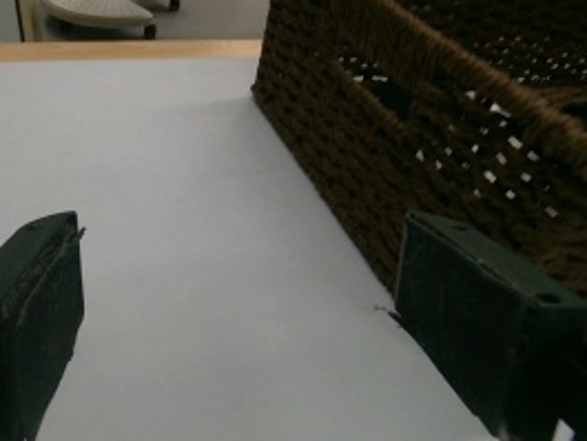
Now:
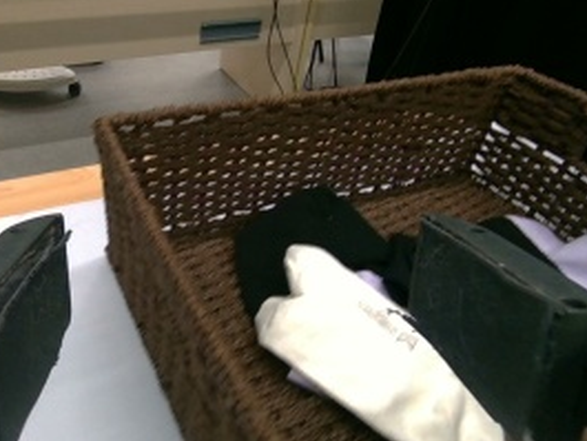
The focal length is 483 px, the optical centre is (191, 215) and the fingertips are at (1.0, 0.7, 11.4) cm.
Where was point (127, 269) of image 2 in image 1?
[283, 95]
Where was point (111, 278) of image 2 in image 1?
[257, 110]
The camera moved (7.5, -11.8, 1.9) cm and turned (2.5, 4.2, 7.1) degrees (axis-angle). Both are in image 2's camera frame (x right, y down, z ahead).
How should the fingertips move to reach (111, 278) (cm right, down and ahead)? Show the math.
Same point in image 1: (257, 110)
Lens distortion: small
With the camera's turn undone = (257, 110) rotated by (-2.5, -4.2, -7.1) degrees = (209, 127)
Disparity in y = 127 − 278 = -151 px
Pixels from centre = 127 − 215 = -88 px
Depth = (focal length × move down − pixels from centre × move ahead) / disparity = (483 × (-11.8) − (-88) × 1.9) / (-151) = (-5699.4 − (-167.2)) / (-151) = -5532.2 / (-151) = 36.6 cm
Right of the camera = (x − centre x) × depth / focal length = (111 − 191) × 36.6 / 483 = -6.1 cm
Down from the camera = (y − centre y) × depth / focal length = (278 − 215) × 36.6 / 483 = 4.8 cm
Offset = (right, down, depth) − fingertips = (-6.1, 4.8, 36.6) − (1.0, 0.7, 11.4) = (-7.1, 4.1, 25.2) cm
If I closed now, would that point be between the fingertips? no
